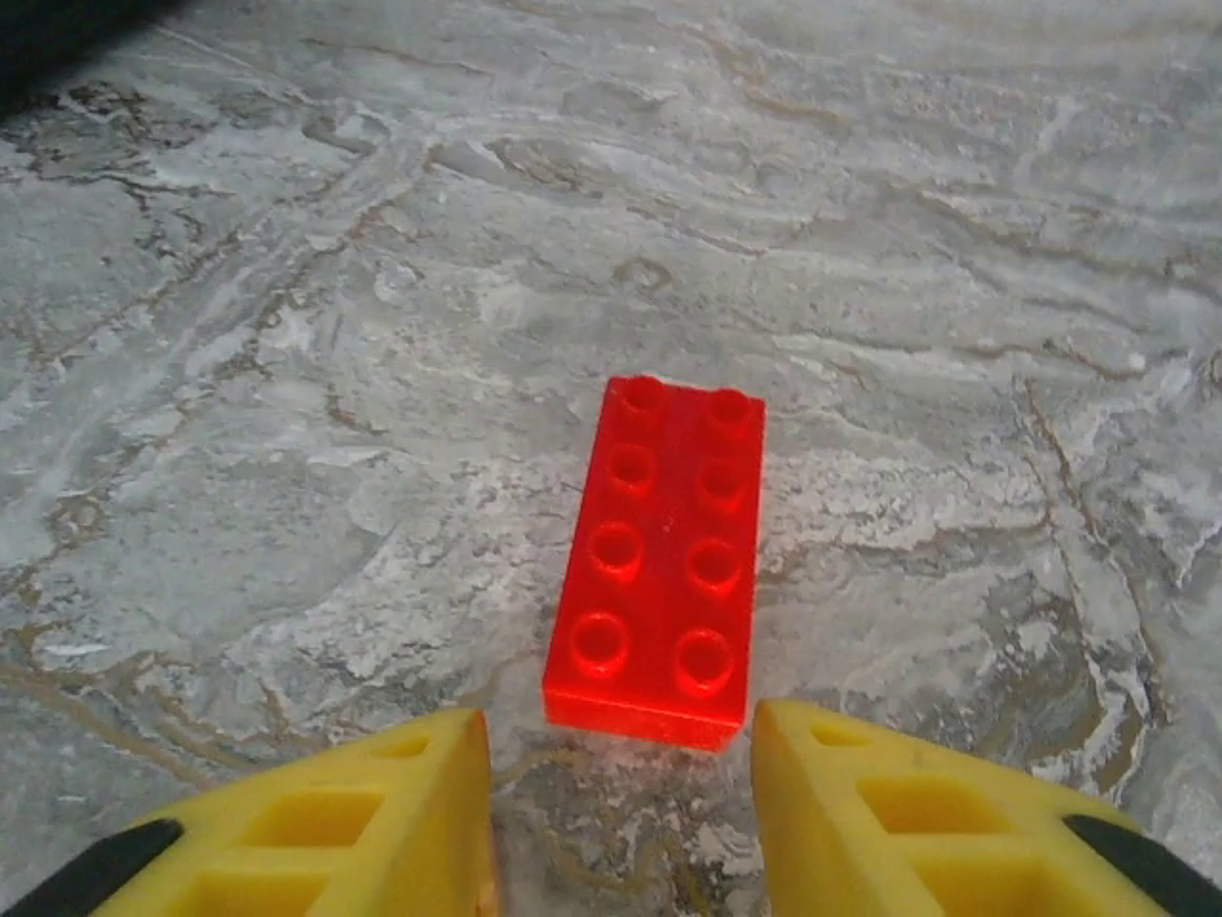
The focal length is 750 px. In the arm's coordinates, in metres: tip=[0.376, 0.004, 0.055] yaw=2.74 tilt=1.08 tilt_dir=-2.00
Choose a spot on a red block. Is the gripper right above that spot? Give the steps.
Red block: pixel (659, 558)
Going straight down, the gripper lands at: (611, 804)
Offset right in the image ~ 0.008 m
Offset up in the image ~ 0.033 m
Image right, in the arm's axes = (cos(yaw), sin(yaw)) = (cos(2.74), sin(2.74)) = (-0.920, 0.391)
Image up, in the arm's axes = (-sin(yaw), cos(yaw)) = (-0.391, -0.920)
Move = offset right * image right + offset up * image up = 0.008 * (-0.920, 0.391) + 0.033 * (-0.391, -0.920) = (-0.020, -0.027) m
New position = tip + move = (0.376, 0.004) + (-0.020, -0.027) = (0.356, -0.023) m
Length of the move = sqrt((-0.020)**2 + (-0.027)**2) = 0.034 m
Lined up (within 0.02 m)? 0.034 >= 0.02, so no
